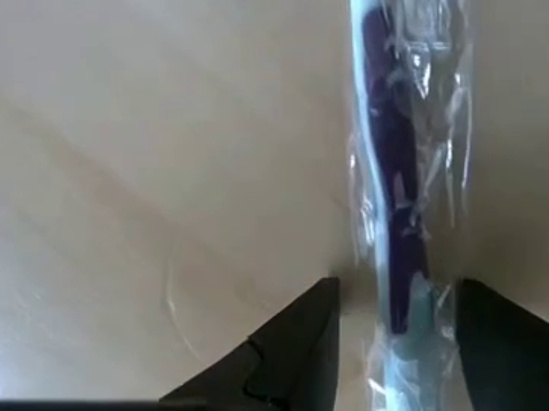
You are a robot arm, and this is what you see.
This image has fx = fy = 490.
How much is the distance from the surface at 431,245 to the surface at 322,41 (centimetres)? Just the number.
4.7
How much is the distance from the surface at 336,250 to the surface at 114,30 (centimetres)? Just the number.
6.4
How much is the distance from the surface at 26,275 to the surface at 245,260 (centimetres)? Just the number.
5.2
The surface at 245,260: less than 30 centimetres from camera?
Yes
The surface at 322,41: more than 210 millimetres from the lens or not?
No
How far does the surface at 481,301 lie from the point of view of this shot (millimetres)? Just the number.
88
